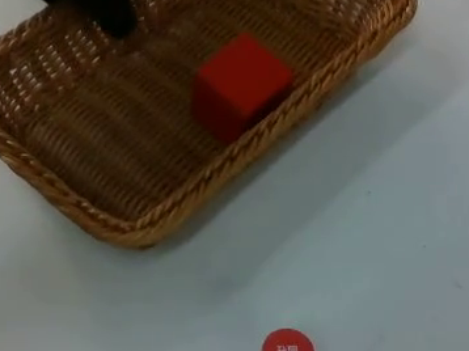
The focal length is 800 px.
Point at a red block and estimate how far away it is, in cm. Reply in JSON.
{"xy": [243, 83], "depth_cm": 52.2}
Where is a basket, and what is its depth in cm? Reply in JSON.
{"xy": [83, 109], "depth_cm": 58.8}
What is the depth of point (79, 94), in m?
0.595
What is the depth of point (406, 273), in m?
0.526
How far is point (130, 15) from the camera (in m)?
0.568
